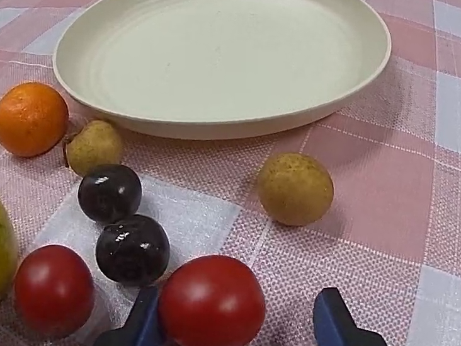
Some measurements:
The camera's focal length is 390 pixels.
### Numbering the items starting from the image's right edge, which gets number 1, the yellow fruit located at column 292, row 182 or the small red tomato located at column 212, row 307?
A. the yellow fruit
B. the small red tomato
A

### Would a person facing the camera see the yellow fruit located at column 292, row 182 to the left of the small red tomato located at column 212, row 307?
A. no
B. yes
B

